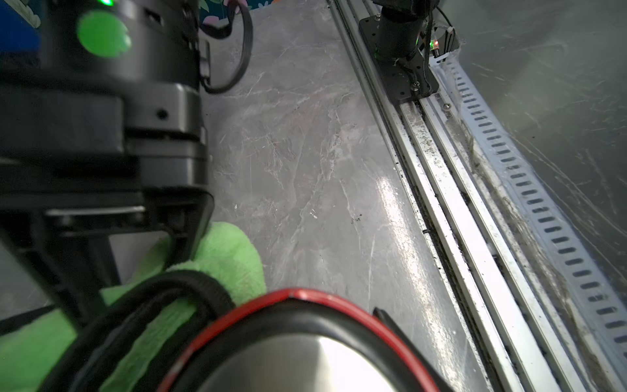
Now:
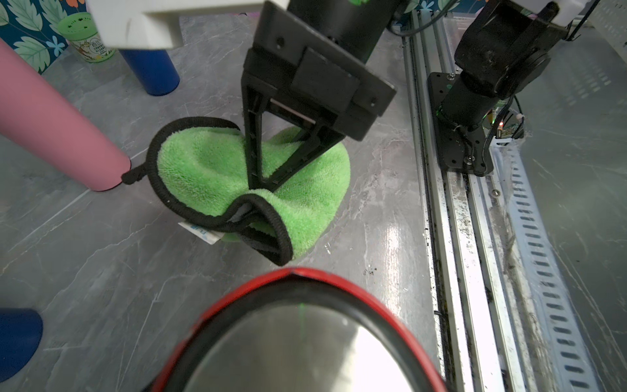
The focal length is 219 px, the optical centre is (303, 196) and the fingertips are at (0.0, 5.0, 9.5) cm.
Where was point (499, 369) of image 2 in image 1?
[490, 255]
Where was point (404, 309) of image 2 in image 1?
[395, 240]
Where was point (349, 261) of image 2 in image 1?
[336, 217]
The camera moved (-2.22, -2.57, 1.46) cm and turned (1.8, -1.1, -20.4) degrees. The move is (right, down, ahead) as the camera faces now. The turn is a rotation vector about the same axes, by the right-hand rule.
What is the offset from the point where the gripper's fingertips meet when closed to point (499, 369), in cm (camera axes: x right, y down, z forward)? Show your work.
In image 1: (490, 255)
Lens distortion: small, but non-square pixels can throw off triangulation
Depth: about 22.2 cm
Right of the camera: about 20.0 cm
Down from the camera: about 16.4 cm
Offset = (right, down, depth) - fingertips = (20.0, 16.4, 22.2) - (0.0, 5.0, 9.5) = (20.0, 11.4, 12.7) cm
Would the fingertips close on that exact spot? no
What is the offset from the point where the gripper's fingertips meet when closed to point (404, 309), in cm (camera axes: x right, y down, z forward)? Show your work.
In image 1: (395, 240)
Lens distortion: small, but non-square pixels can throw off triangulation
Depth: about 24.6 cm
Right of the camera: about 11.4 cm
Down from the camera: about 11.9 cm
Offset = (right, down, depth) - fingertips = (11.4, 11.9, 24.6) - (0.0, 5.0, 9.5) = (11.4, 6.9, 15.1) cm
Would the fingertips close on that exact spot? no
